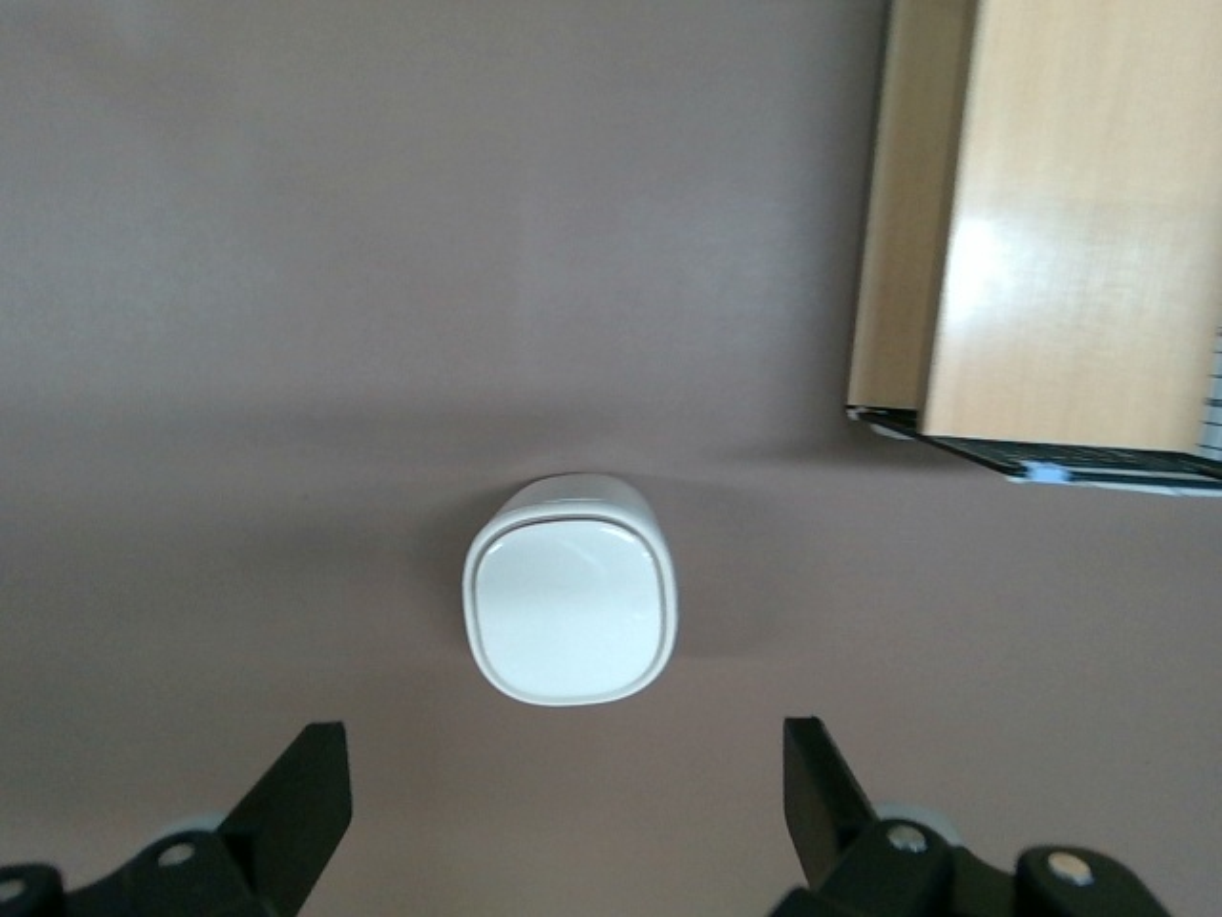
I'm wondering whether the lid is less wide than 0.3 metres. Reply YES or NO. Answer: YES.
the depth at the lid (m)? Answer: Approx. 0.457 metres.
